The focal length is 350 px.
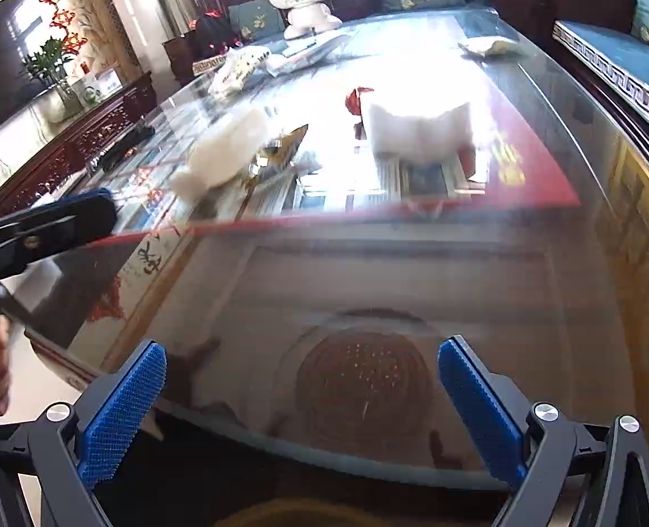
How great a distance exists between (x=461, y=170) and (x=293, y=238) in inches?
6.26

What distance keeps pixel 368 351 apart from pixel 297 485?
0.276 ft

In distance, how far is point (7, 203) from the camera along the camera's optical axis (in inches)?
40.51

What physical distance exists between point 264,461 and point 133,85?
222.5 centimetres

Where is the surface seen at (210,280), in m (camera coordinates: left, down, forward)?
(0.090, 0.014, 0.262)

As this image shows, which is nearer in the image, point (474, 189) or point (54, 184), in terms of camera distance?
point (474, 189)

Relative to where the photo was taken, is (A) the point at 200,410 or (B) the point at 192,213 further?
(B) the point at 192,213

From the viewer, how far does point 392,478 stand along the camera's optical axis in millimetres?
138

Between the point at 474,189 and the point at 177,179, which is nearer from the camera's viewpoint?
the point at 474,189

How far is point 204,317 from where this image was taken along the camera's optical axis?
9.27 inches

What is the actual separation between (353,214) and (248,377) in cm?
15.0

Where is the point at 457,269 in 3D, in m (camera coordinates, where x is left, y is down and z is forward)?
(-0.086, 0.004, 0.212)

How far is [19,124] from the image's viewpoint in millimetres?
1377

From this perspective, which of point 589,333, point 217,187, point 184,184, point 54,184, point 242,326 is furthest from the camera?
point 54,184

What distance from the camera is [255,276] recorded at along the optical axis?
9.99 inches

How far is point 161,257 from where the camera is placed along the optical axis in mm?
300

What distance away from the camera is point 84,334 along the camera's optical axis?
25.1 cm

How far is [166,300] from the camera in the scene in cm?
25.8

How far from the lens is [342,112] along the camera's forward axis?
16.75 inches

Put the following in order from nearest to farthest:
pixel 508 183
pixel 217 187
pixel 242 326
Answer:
pixel 242 326
pixel 508 183
pixel 217 187

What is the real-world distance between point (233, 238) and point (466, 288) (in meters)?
0.193

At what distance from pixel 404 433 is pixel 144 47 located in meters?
2.863

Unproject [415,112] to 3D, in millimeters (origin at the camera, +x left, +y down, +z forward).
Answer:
(-78, -125, 262)
